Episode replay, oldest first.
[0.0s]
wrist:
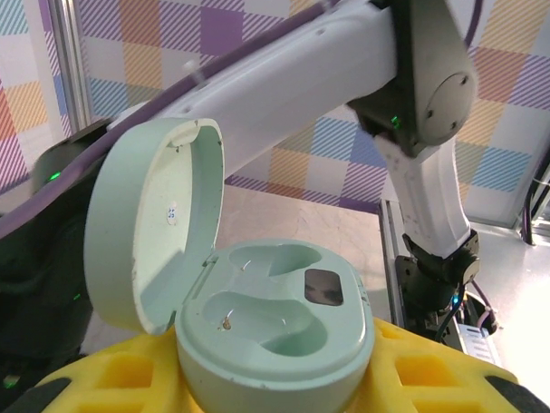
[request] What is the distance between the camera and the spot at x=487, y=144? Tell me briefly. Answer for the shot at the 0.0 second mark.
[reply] Maybe 71.3 cm.
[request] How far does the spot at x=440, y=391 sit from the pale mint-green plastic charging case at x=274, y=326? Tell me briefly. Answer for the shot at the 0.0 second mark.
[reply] approx 3.1 cm
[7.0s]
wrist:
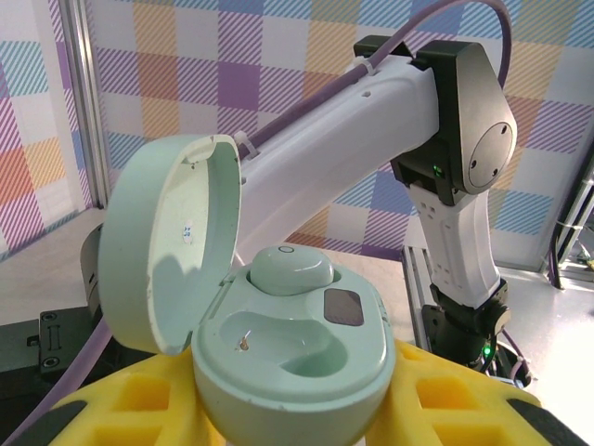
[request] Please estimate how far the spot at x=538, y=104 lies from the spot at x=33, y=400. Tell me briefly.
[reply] Close to 80.5 cm.
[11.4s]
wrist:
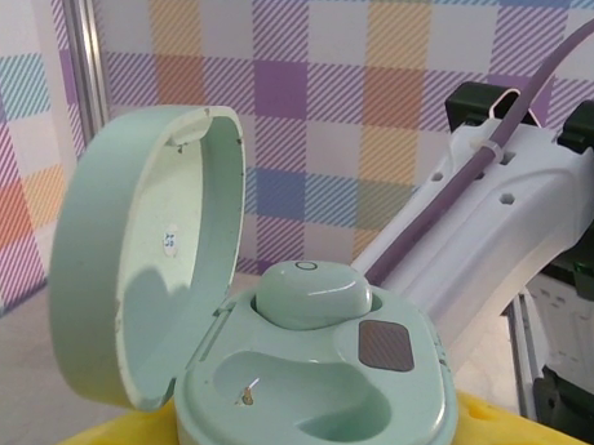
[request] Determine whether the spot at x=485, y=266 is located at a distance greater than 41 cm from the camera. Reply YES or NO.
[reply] NO
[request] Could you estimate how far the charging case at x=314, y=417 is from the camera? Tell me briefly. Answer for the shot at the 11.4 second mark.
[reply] The camera is 6.8 cm from the charging case at x=314, y=417.
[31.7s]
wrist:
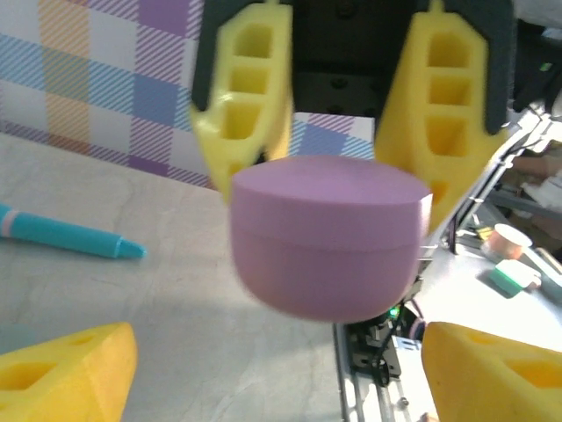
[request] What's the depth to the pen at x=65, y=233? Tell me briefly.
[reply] It's 45.2 cm away.
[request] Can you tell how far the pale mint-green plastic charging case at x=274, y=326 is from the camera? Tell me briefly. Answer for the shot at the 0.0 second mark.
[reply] The camera is 7.0 cm from the pale mint-green plastic charging case at x=274, y=326.
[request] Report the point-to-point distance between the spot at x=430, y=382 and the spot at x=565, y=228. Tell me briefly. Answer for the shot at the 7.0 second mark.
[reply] The distance is about 81.2 cm.
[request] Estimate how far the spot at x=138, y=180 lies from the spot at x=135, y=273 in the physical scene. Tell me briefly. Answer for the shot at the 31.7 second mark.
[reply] It's about 24.4 cm.
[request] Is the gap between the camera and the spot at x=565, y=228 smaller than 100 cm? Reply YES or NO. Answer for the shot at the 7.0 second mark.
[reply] YES
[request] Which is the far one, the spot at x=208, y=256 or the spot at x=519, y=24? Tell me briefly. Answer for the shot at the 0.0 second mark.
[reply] Farther: the spot at x=519, y=24
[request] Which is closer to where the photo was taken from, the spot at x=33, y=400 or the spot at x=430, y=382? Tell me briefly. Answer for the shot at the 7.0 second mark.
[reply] The spot at x=430, y=382 is closer to the camera.
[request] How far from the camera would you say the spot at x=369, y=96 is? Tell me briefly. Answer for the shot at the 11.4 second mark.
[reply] I'd estimate 76.3 cm.
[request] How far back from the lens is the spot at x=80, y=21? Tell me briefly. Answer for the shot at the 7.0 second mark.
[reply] That's 71.5 cm.
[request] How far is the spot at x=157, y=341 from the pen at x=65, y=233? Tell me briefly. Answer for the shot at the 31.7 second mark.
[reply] roughly 19.5 cm
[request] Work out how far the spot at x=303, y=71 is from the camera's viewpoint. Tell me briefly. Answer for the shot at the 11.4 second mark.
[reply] Close to 78.0 cm.
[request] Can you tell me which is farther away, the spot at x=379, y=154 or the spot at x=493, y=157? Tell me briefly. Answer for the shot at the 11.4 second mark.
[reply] It's the spot at x=379, y=154.
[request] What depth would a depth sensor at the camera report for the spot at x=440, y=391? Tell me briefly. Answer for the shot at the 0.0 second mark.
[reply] About 5.7 cm from the camera.
